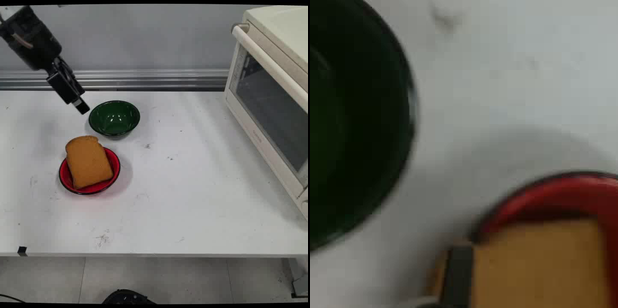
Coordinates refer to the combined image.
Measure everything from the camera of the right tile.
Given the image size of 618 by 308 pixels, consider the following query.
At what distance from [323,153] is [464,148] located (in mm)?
81

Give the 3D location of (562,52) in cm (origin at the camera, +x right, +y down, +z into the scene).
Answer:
(6.1, -6.3, 42.0)

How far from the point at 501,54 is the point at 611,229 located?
0.124m

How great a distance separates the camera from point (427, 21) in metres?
0.408

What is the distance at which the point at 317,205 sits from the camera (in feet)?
1.190

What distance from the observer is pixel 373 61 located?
369mm

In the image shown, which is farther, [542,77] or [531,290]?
[542,77]

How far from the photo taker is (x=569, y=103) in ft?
1.370

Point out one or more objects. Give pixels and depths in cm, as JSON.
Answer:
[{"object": "bread", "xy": [542, 290], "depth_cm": 33.8}]

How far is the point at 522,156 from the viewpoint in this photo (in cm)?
41.0

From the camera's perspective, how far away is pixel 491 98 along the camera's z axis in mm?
410

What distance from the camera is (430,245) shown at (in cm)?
39.5

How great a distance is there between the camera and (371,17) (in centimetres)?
35.6

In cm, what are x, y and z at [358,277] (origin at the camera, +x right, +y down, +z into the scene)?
(-5.8, 6.9, 38.7)

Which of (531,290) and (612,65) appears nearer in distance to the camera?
(531,290)

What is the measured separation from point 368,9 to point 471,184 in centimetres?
11.7

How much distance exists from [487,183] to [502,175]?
0.033 feet

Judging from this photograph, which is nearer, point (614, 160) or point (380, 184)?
point (380, 184)
